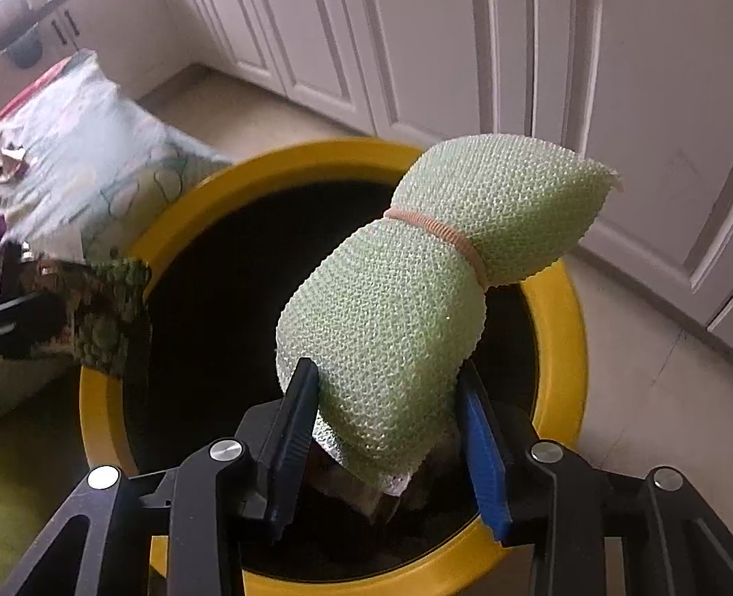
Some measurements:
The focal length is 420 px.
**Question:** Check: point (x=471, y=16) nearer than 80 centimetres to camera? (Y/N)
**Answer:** Y

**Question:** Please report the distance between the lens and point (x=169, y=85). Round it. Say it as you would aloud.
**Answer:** one hundred fifty-four centimetres

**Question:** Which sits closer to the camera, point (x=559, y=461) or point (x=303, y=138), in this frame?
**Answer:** point (x=559, y=461)

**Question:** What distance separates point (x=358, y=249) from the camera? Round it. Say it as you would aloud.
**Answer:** fourteen centimetres

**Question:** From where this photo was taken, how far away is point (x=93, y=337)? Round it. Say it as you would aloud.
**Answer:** fifteen centimetres

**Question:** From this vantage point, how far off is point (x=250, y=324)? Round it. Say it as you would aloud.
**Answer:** thirty-two centimetres

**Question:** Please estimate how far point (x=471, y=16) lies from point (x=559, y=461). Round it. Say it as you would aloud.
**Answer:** sixty centimetres

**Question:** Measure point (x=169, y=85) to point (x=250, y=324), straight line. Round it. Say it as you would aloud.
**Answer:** one hundred seventy-four centimetres

